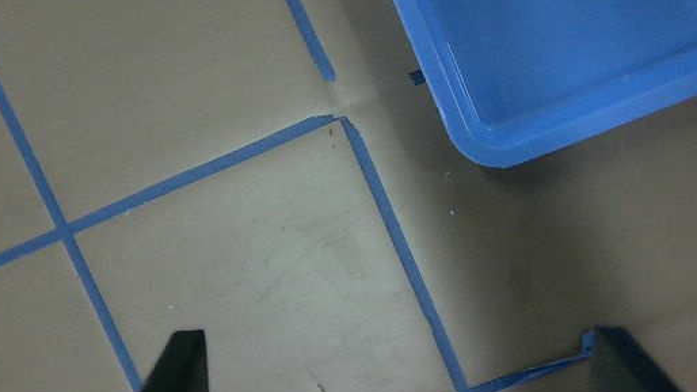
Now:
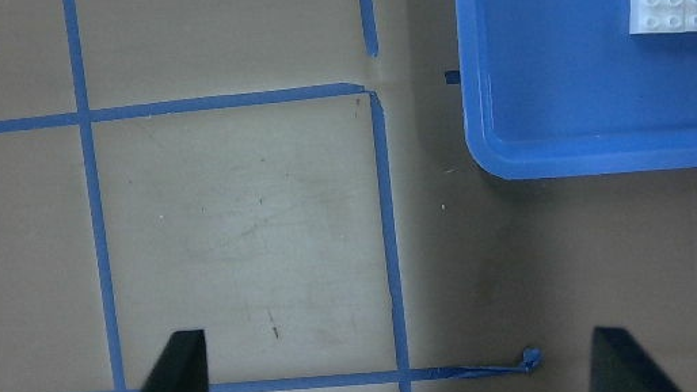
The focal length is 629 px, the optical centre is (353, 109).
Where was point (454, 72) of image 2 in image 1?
[418, 71]
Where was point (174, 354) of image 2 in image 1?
on the gripper
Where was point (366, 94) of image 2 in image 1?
[337, 121]
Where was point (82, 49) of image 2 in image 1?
[40, 165]
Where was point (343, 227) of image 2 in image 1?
[356, 263]
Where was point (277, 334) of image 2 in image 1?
[323, 390]
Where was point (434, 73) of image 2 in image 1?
[399, 79]
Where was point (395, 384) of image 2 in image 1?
out of view
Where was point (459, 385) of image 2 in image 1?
[526, 389]
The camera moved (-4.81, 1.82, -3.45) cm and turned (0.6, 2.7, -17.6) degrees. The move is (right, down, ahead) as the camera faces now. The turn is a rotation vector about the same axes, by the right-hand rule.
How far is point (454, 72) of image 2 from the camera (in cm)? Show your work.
Match in image 1: (418, 71)
Lens distortion: small
Without the rotation = (418, 71) rotated by (-0.6, -2.7, 17.6) degrees = (396, 94)
Shift in x = 396 − 454 = -58 px
Pixels from centre = 396 − 353 = 43 px
Depth = (focal length × move right − pixels from centre × move ahead) / shift = (629 × (-4.81) − 43 × (-3.45)) / (-58) = (-3025.49 − (-148.35)) / (-58) = -2877.14 / (-58) = 49.6 cm
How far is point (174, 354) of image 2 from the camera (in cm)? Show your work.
Match in image 1: it moves with the camera, so can't triangulate
Depth by eye ≈ 13.0 cm
